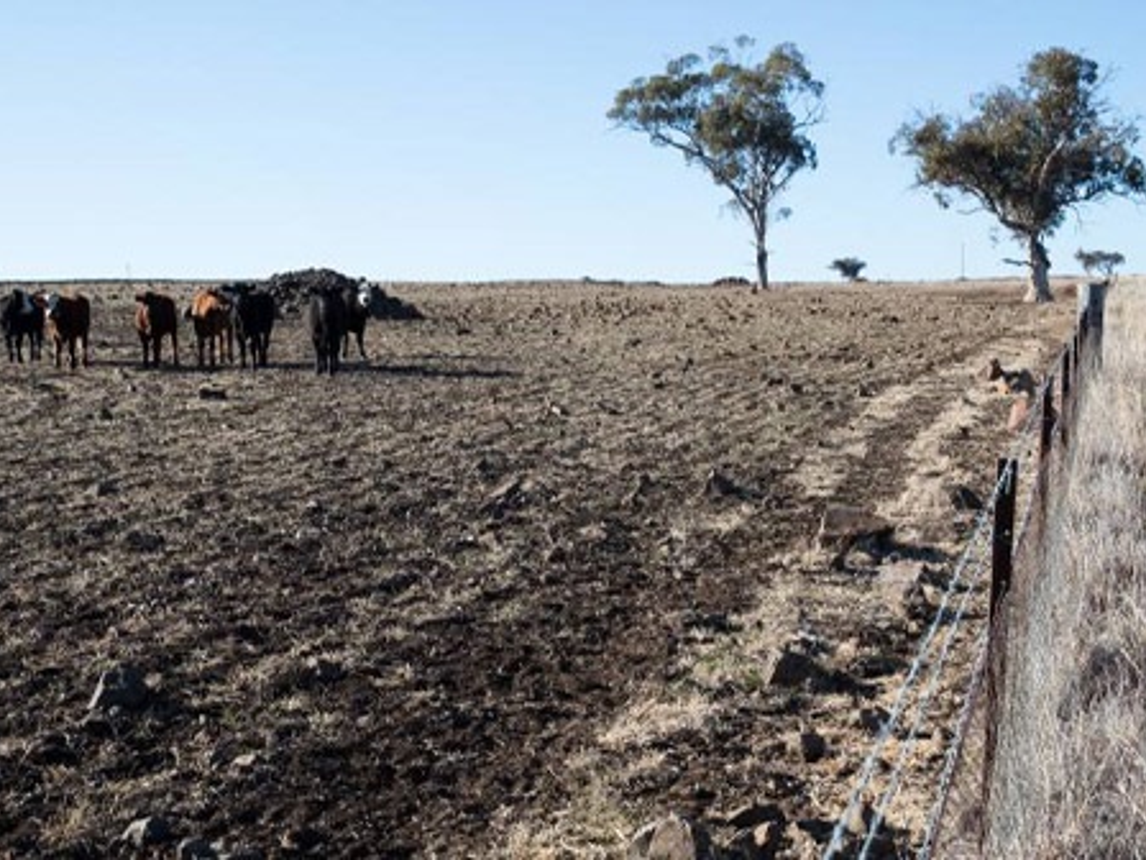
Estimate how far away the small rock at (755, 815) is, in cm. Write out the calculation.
Endpoints: (724, 821), (785, 814)
Real span ≈ 22.1 cm
Span in pixels = sqrt((785 - 724)^2 + (821 - 814)^2) = 61 px
Focal length ≈ 1470 px
Depth = focal length * real span / span in pixels = 1470 * 22.1 / 61 = 532.6 cm
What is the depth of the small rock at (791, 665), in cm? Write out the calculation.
Endpoints: (768, 670), (821, 669)
Real span ≈ 24.8 cm
Span in pixels = sqrt((821 - 768)^2 + (670 - 669)^2) = 53 px
Depth = focal length * real span / span in pixels = 1470 * 24.8 / 53 = 687.8 cm
